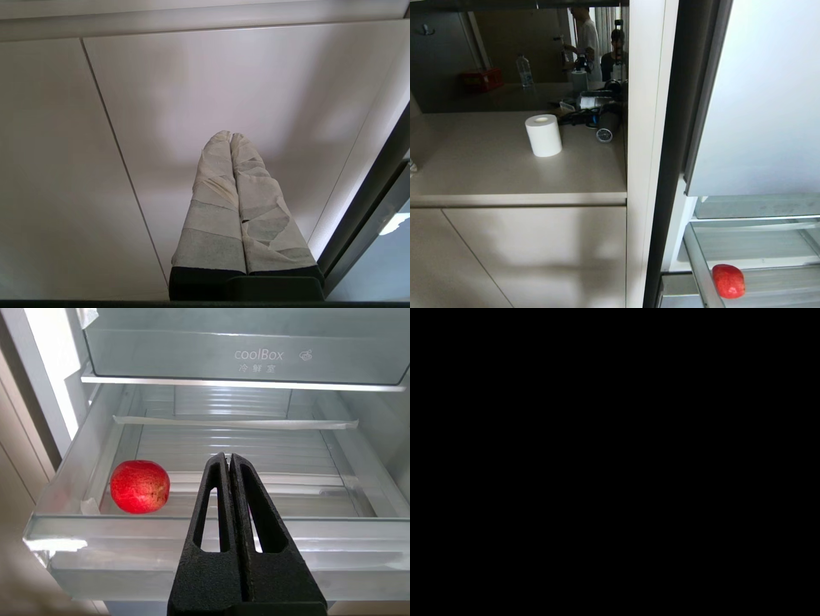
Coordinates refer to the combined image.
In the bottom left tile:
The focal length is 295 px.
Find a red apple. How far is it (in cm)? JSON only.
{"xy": [140, 486], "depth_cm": 42.9}
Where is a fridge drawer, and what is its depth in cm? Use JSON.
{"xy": [154, 544], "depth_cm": 30.3}
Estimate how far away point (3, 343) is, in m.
0.382
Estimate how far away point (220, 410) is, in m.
0.590
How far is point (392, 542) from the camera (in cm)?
27.9
